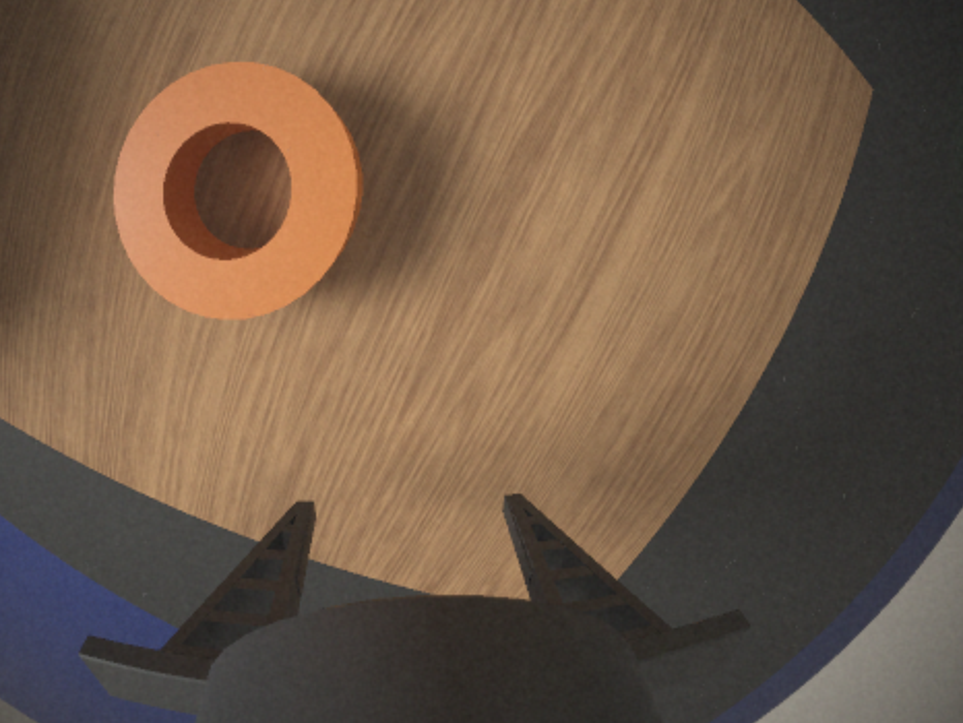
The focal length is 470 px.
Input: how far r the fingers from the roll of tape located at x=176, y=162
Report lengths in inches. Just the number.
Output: 4.3
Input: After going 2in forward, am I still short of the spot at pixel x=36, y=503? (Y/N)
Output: N.
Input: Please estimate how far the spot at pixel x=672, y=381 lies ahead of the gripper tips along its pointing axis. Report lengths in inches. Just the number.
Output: 0.8
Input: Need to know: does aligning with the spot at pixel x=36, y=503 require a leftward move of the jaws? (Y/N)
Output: Y.
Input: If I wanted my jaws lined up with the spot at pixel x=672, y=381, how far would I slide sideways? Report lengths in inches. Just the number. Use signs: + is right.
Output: 3.4
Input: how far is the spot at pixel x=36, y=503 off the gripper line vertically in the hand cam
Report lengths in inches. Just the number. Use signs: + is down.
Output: 1.1
